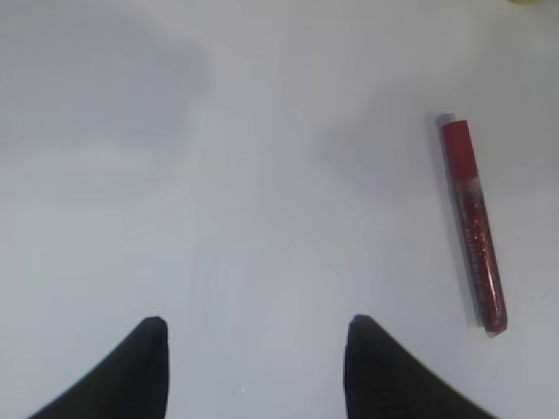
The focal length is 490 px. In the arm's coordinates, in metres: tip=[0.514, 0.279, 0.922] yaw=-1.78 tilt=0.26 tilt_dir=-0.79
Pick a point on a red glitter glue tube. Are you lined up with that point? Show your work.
Red glitter glue tube: pixel (461, 158)
Where the gripper would land: (214, 238)
Gap right in the picture ≈ 0.135 m
Gap up in the picture ≈ 0.044 m
Picture right, in the arm's axes = (cos(yaw), sin(yaw)) = (cos(-1.78), sin(-1.78)) = (-0.208, -0.978)
Picture up, in the arm's axes = (-sin(yaw), cos(yaw)) = (0.978, -0.208)
Move = gap right × picture right + gap up × picture up = 0.135 × (-0.208, -0.978) + 0.044 × (0.978, -0.208) = (0.015, -0.141) m
Target = tip + move = (0.514, 0.279) + (0.015, -0.141) = (0.529, 0.138) m
Length of the move = √(0.015² + (-0.141)²) = 0.142 m
Lined up (within 0.02 m)? 0.142 ≥ 0.02, so no
